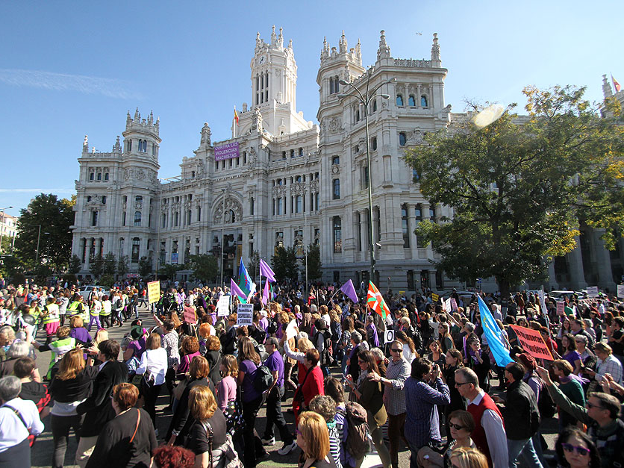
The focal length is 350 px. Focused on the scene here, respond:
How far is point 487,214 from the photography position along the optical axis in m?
18.7

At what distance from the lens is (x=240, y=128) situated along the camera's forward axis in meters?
72.4

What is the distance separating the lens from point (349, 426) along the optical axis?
4284mm

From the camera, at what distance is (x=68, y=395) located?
16.2 ft

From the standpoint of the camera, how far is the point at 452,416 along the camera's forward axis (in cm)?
376

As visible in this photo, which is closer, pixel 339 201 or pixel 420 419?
pixel 420 419

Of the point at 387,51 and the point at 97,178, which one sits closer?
the point at 387,51

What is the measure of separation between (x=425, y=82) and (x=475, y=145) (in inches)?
802

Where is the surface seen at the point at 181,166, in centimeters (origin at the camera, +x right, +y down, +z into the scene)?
(-2702, -1401, 7169)

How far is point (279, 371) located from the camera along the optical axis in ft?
22.3

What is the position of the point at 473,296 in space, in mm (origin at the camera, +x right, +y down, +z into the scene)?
(9116, 3536, 19873)

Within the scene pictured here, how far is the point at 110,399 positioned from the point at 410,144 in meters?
33.2

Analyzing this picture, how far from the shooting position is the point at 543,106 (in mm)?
17411

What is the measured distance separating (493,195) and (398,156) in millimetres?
16453

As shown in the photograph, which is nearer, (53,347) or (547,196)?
(53,347)

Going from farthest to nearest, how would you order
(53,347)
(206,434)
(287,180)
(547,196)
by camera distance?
(287,180)
(547,196)
(53,347)
(206,434)

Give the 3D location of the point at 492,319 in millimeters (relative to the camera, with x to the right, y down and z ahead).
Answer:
(3515, 1674, 6873)

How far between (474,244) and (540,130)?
6040mm

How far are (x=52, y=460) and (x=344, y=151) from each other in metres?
37.6

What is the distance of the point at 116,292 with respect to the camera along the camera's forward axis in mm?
21039

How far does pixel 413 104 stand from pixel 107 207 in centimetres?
5728

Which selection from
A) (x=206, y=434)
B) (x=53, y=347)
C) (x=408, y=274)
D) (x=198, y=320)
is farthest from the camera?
(x=408, y=274)

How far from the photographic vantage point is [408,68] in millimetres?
34386
